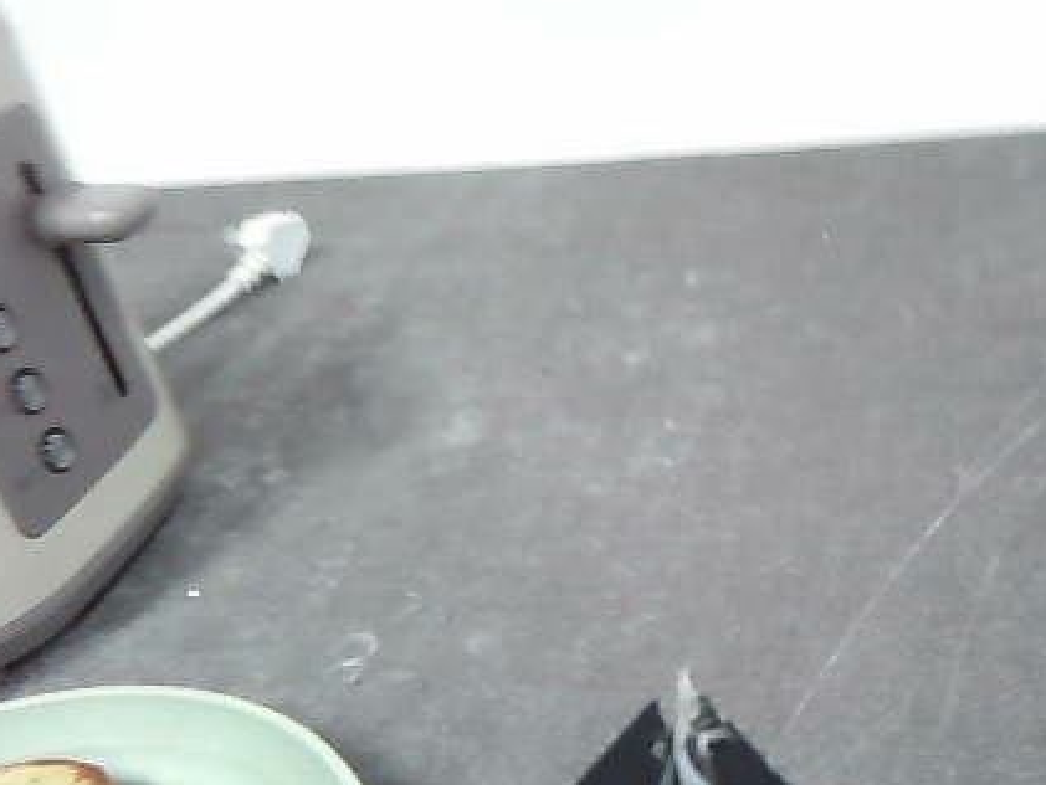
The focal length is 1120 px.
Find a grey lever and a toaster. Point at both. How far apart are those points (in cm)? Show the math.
Grey lever: pixel (73, 212), depth ≈ 34.2 cm
Toaster: pixel (23, 435), depth ≈ 34.2 cm
Gap across the image ≈ 7.0 cm
Depth gap = 34.2 - 34.2 = 0.0 cm
Total distance = sqrt(gap across the image^2 + depth gap^2) = sqrt(7.0^2 + 0.0^2) = 7.0 cm
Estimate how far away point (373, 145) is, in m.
0.781
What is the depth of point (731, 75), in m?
0.719
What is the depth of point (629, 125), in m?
0.747
